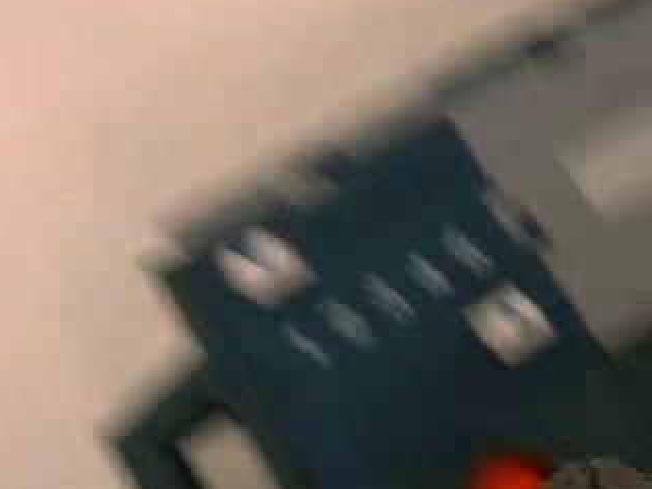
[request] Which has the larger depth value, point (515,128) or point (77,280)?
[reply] Point (77,280).
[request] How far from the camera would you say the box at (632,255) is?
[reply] 29 centimetres.
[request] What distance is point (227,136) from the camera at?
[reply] 42 centimetres.
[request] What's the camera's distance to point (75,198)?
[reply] 42 centimetres.
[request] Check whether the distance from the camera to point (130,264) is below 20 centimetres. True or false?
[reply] False.
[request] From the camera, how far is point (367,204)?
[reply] 31 centimetres.
